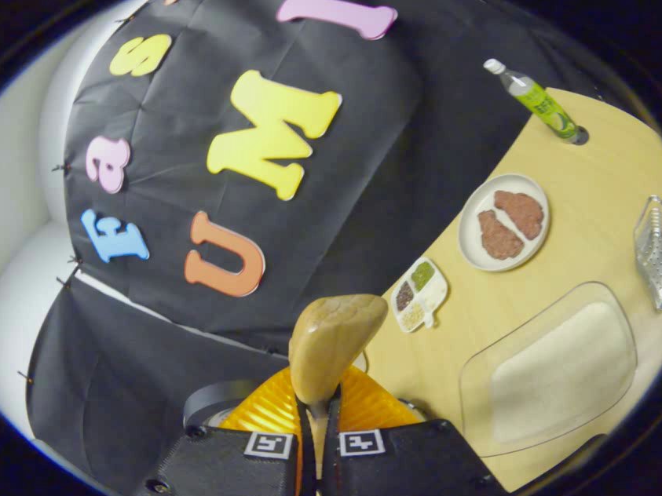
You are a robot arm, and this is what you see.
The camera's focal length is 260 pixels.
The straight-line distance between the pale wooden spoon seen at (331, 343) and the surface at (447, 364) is 44.5cm.
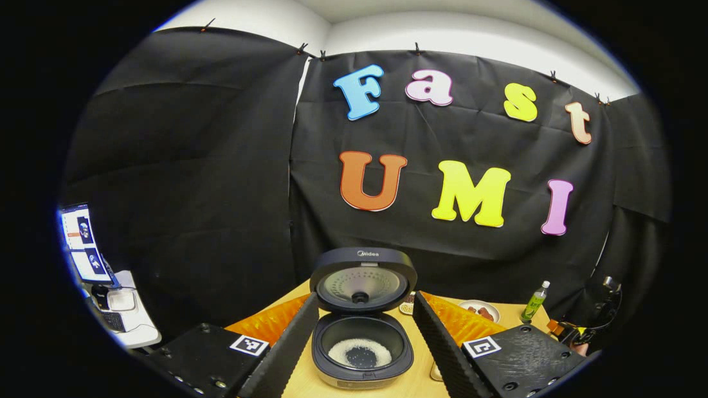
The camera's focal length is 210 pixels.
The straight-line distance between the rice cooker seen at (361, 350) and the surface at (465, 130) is 96.0cm.
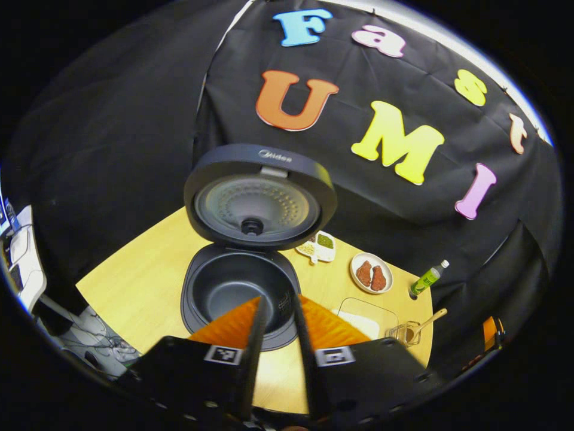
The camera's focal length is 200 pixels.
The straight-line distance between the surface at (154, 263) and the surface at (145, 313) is 16.4cm.
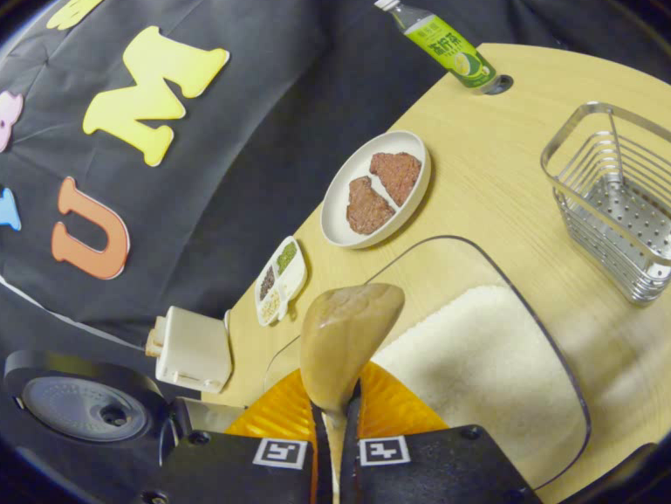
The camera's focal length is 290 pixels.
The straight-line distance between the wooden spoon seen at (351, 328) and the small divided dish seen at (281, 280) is 44.3cm.
